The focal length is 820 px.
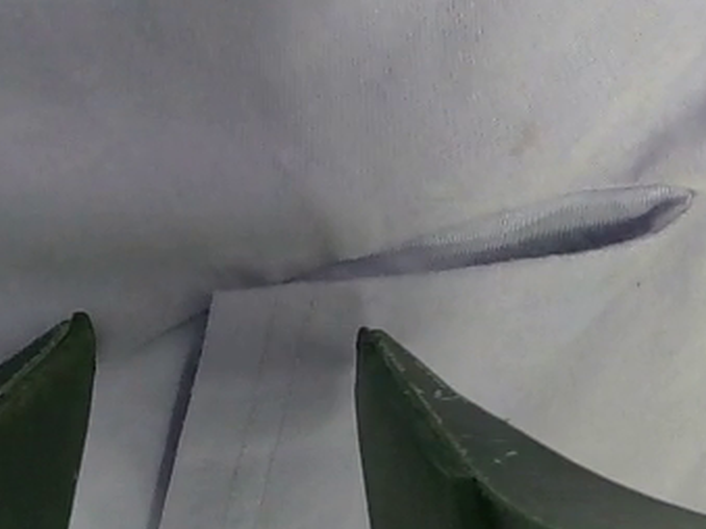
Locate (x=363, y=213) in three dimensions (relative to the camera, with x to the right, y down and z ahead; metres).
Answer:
(0.002, -0.010, 0.165)

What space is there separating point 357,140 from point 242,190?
2.4 cm

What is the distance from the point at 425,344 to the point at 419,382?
0.219 feet

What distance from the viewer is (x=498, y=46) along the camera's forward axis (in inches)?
6.33

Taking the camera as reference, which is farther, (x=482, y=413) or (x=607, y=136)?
(x=607, y=136)

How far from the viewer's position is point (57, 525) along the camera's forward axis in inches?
4.68

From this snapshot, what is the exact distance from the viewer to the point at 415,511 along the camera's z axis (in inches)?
3.75

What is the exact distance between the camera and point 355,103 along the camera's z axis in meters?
0.15

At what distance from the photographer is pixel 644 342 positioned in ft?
0.67

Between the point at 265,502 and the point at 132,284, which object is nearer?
the point at 132,284

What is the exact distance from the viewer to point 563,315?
7.54 inches

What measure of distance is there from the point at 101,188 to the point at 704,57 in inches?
4.99

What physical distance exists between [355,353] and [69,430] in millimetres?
68

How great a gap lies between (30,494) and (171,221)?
0.06 meters

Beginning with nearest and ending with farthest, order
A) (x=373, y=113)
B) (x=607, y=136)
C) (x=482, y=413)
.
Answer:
1. (x=482, y=413)
2. (x=373, y=113)
3. (x=607, y=136)

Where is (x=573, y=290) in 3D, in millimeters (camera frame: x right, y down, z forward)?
(49, 6, 190)

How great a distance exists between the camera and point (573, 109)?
0.17 meters

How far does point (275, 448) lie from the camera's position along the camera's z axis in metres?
0.18

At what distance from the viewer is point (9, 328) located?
5.82 inches

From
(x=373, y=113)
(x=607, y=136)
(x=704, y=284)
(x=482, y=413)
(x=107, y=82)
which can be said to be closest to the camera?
(x=482, y=413)

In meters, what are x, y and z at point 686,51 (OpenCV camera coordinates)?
(0.068, -0.044, 0.176)

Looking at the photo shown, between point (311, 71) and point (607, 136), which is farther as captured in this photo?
point (607, 136)

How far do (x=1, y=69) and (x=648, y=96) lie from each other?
12.9 cm
